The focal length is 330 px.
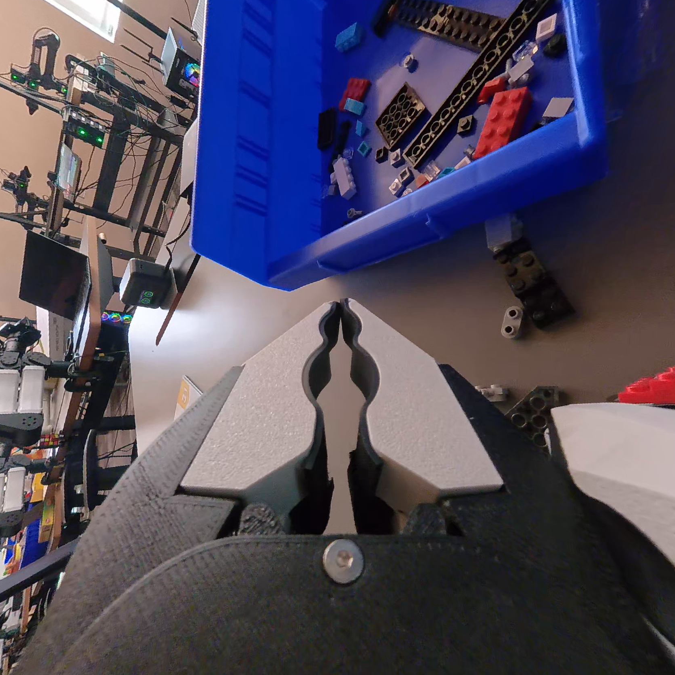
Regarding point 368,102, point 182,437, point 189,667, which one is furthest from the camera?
point 368,102

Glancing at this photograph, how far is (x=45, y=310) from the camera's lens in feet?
4.761

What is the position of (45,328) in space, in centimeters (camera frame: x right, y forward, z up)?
(-128.5, 146.7, 3.7)

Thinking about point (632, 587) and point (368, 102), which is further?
point (368, 102)

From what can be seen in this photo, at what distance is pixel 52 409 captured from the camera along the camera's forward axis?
1713mm

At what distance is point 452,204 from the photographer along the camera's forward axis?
0.460 feet

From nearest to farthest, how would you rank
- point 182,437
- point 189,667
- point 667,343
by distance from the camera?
point 189,667, point 182,437, point 667,343

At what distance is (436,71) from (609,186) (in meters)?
0.138

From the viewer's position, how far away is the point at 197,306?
0.472 metres

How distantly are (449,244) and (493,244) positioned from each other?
0.037 m

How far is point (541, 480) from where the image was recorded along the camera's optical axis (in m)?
0.065

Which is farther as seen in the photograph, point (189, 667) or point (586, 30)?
point (586, 30)

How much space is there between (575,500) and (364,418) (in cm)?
4.6

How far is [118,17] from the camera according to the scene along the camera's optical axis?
264.0cm

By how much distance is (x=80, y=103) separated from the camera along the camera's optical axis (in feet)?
6.873

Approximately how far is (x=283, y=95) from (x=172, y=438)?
0.299 meters

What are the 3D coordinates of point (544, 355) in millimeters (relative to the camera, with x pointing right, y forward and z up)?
(98, 151, -9)

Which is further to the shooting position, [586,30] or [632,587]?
[586,30]

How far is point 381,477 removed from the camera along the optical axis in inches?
2.75

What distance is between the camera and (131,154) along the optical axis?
9.074ft

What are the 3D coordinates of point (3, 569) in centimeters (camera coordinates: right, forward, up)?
(-459.8, 455.6, -320.0)

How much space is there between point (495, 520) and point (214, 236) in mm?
225

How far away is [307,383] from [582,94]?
116 millimetres
